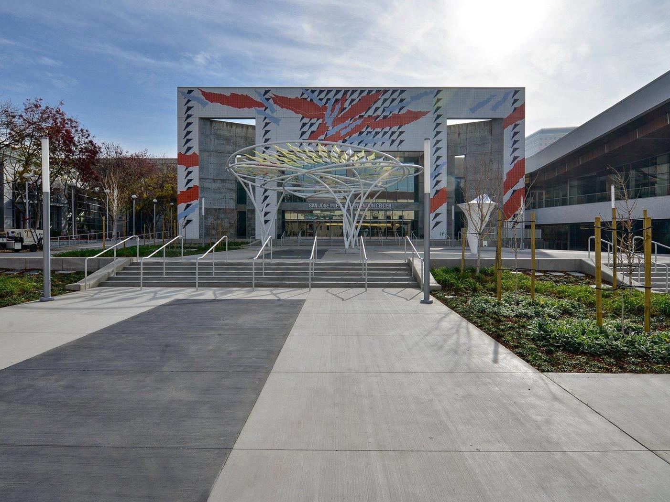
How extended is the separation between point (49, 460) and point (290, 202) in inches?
1738

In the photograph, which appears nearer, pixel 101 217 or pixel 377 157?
pixel 377 157

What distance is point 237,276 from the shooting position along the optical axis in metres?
15.5

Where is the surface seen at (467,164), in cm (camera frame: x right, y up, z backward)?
(1422, 940, -4630)

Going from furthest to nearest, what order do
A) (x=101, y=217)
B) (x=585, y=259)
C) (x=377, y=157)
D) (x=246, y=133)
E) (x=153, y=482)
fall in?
(x=101, y=217), (x=246, y=133), (x=377, y=157), (x=585, y=259), (x=153, y=482)

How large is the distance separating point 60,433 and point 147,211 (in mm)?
59056

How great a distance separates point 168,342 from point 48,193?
684 centimetres

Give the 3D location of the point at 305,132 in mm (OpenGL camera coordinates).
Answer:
(-2823, 11549, -41919)

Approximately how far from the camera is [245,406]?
4.67 m

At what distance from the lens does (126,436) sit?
395 centimetres

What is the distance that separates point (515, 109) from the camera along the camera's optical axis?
4123cm

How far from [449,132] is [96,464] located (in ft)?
158

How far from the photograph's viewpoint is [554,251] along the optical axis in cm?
2478

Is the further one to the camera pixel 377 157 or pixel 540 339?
pixel 377 157

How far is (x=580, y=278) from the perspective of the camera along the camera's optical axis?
15276 mm

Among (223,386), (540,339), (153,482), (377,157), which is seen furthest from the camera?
(377,157)

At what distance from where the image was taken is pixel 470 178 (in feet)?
149

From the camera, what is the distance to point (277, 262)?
16915 millimetres

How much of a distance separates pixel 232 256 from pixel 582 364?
17.7 metres

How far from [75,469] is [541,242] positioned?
46195 mm

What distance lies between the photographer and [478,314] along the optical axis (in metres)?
9.89

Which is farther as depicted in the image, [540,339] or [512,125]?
[512,125]

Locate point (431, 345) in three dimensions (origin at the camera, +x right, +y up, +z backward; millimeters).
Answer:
(1608, -1565, -7252)
